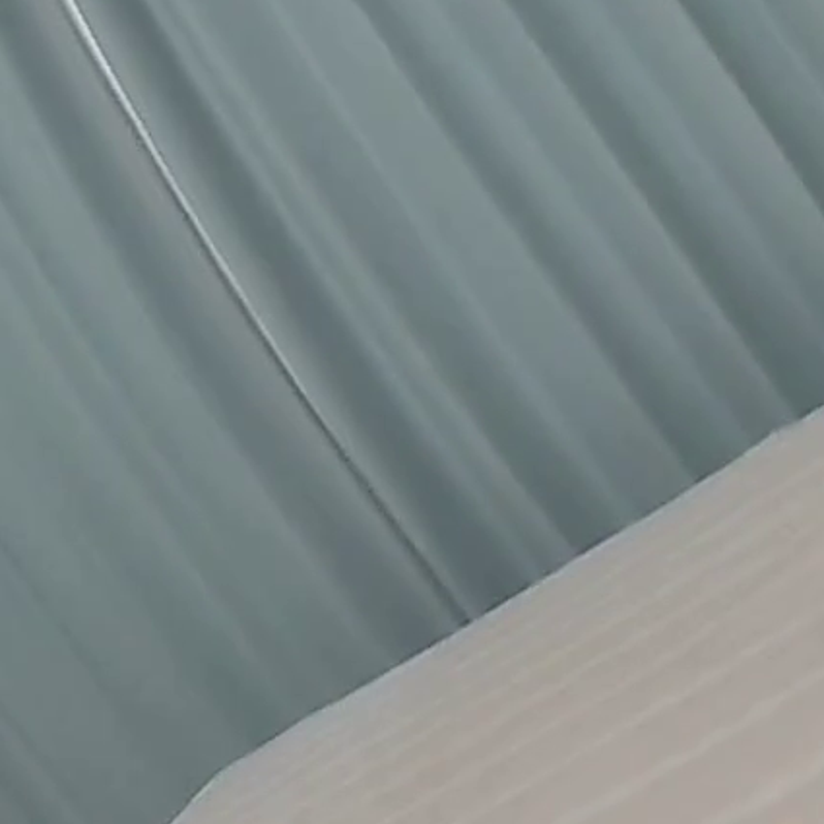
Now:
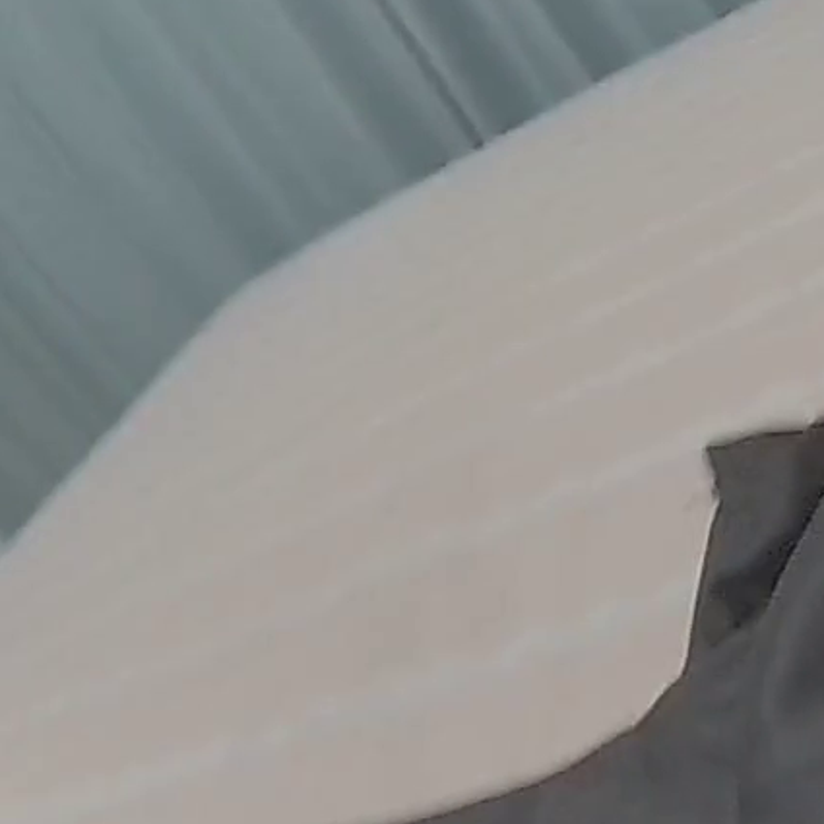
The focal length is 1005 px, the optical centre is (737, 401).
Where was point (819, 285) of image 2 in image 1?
out of view
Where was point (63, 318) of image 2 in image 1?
[37, 777]
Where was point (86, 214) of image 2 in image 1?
[62, 673]
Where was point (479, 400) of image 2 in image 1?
out of view
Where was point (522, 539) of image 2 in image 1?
out of view
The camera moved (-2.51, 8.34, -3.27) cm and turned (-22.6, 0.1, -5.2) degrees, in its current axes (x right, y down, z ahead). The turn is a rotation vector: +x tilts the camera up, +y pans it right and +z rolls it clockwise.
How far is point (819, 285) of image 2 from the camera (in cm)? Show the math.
Same point in image 1: out of view, so can't triangulate
Depth by eye ~ 39.3 cm
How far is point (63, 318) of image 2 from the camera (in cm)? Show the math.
Same point in image 1: (37, 777)
Lens distortion: too large to triangulate
Depth by eye ~ 174.9 cm
